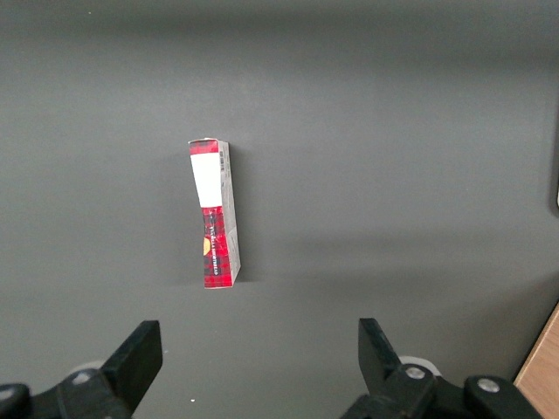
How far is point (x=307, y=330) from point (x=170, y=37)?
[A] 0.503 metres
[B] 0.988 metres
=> A
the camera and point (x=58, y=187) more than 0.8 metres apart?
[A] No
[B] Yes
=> A
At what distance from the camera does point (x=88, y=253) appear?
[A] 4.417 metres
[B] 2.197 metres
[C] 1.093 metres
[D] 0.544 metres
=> D
